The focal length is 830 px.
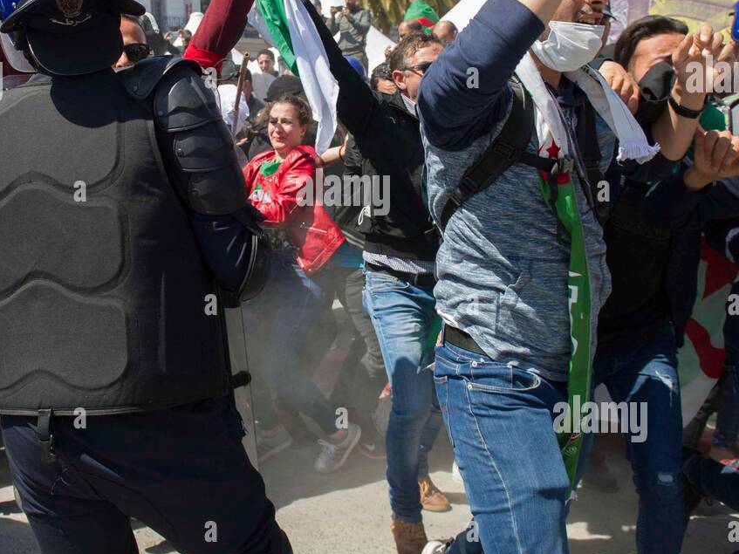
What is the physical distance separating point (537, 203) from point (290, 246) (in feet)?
8.79

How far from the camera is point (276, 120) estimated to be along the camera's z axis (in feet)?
14.8

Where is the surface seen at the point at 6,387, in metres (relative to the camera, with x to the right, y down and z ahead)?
(-0.87, 0.26, 1.98)

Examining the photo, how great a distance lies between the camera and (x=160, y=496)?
1999 mm

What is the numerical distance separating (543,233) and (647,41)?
150 centimetres

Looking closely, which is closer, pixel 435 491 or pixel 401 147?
pixel 401 147

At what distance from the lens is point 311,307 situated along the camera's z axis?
15.7 ft

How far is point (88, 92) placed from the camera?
1907mm

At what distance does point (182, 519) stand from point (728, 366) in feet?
6.89

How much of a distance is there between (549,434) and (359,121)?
1.62 m

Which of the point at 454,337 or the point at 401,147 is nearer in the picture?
the point at 454,337

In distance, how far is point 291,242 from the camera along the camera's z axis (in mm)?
4711

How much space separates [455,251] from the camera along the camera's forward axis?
7.60 ft

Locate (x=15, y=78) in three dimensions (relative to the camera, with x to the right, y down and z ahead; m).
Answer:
(-1.07, -0.60, 2.46)

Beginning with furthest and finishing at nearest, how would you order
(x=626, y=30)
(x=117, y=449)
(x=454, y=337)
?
(x=626, y=30), (x=454, y=337), (x=117, y=449)

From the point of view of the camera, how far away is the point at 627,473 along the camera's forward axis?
443 cm

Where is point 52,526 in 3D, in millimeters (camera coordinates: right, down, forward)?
(-787, 618, 2078)

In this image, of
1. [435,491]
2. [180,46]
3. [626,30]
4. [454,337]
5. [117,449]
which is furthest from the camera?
[180,46]

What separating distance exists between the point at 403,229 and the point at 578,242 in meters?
1.33

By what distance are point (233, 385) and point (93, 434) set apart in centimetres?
40

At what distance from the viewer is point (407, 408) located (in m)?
3.36

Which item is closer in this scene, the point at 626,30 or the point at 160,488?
the point at 160,488

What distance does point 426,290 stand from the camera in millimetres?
3496
